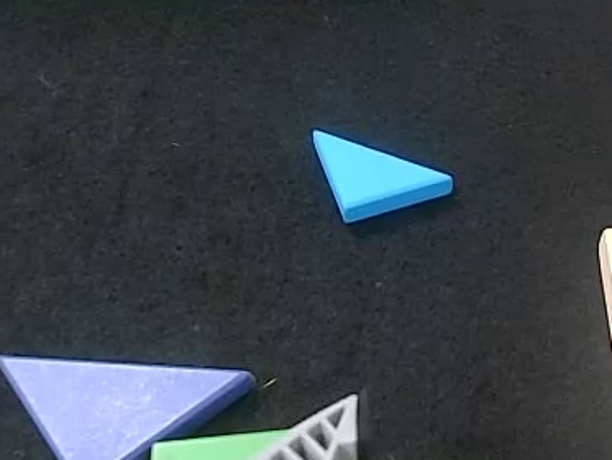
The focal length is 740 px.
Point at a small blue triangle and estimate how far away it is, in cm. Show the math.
Location: (378, 181)
Edge pixels: (362, 221), (386, 153)
Apparent size = √((386 - 362)² + (221 - 153)²) = 72 px
Real size ≈ 2.2 cm
Distance = focal length · real size / apparent size = 740 · 2.2 / 72 = 22.6 cm
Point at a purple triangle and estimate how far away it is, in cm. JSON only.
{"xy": [118, 408], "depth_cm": 18.1}
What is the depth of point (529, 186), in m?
0.228
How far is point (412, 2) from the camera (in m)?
0.275
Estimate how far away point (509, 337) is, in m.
0.200
